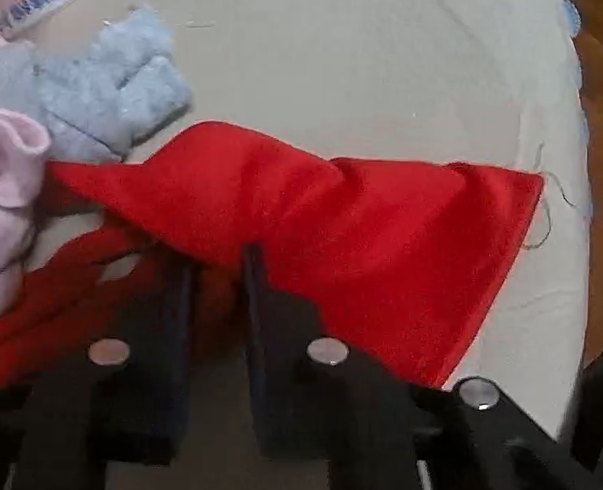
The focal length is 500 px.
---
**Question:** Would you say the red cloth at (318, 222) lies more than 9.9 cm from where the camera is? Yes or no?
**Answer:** yes

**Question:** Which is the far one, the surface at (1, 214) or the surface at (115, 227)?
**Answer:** the surface at (115, 227)

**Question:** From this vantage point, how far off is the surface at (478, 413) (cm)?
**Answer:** 7.4 cm

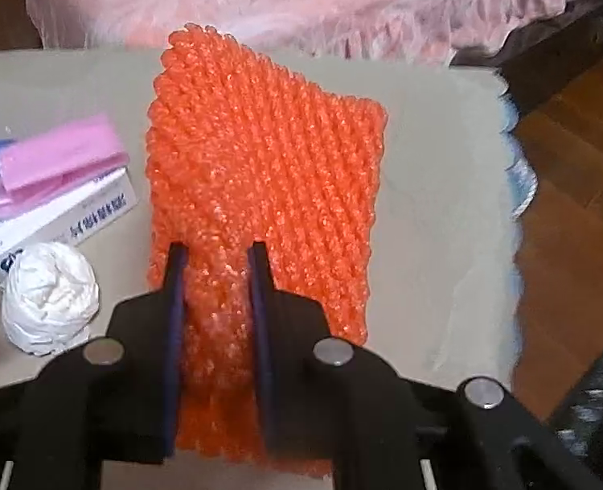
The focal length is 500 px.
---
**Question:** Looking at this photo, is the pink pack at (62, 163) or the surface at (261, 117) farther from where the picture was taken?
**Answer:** the pink pack at (62, 163)

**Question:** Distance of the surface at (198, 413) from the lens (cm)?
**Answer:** 10.6 cm

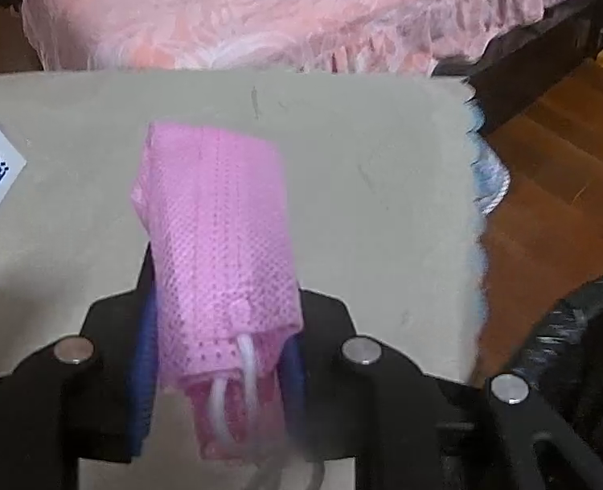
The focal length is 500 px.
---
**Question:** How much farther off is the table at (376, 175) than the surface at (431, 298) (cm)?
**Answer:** 7.1 cm

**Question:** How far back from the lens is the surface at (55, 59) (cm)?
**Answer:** 102.9 cm

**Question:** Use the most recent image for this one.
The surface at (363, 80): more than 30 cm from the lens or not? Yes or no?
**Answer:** yes

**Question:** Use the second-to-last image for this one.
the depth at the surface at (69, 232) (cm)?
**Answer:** 26.6 cm

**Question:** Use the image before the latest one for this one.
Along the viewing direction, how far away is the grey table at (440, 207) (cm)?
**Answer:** 28.7 cm

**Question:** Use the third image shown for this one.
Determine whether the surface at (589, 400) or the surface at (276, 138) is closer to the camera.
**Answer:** the surface at (589, 400)

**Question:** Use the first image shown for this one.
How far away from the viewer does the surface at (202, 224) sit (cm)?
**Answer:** 11.6 cm

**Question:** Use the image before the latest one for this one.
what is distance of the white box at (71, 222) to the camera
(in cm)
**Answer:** 26.3 cm

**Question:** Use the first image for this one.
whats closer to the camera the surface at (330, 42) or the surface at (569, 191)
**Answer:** the surface at (569, 191)

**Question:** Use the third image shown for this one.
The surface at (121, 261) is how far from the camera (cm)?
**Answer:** 31.6 cm

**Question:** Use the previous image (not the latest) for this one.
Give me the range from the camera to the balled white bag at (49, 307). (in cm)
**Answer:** 21.9 cm

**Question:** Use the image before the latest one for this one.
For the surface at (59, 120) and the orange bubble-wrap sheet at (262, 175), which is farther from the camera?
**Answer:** the surface at (59, 120)

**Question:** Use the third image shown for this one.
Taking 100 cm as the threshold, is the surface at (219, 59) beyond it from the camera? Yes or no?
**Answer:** no

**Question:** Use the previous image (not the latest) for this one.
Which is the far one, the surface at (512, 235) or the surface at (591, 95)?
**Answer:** the surface at (591, 95)

